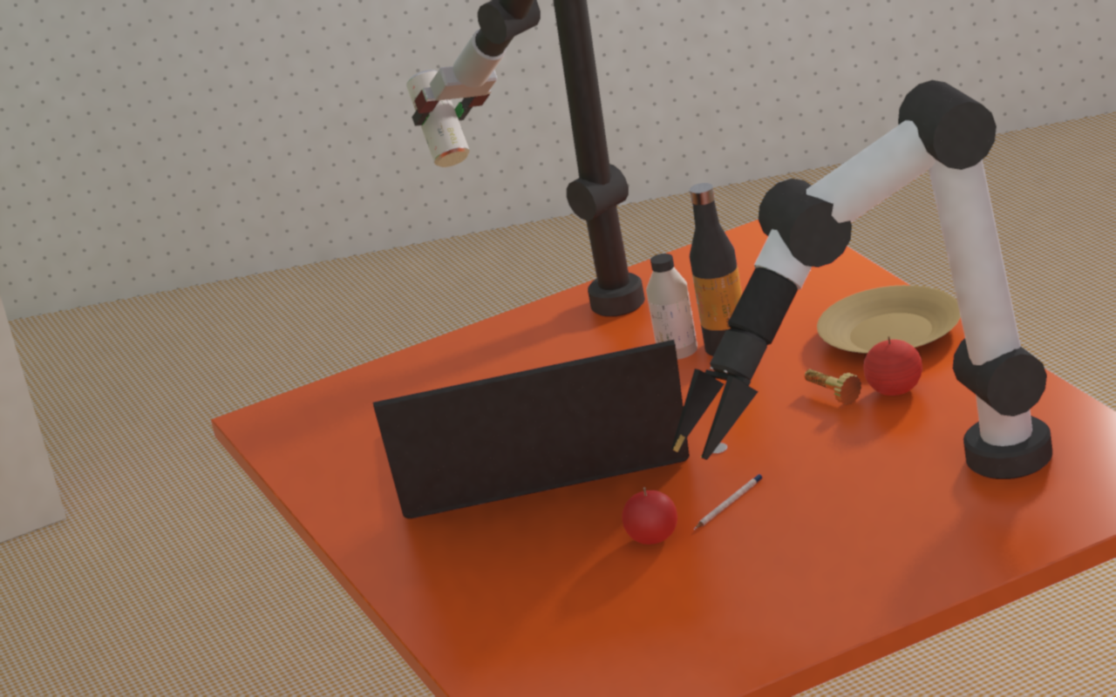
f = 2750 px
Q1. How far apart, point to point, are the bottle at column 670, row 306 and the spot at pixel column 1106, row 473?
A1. 2.2 feet

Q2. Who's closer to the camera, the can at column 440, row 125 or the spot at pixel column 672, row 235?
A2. the can at column 440, row 125

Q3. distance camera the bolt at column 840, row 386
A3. 11.2 feet

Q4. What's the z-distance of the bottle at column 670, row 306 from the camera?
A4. 11.8 feet

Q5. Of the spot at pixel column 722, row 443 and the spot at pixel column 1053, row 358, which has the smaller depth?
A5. the spot at pixel column 722, row 443

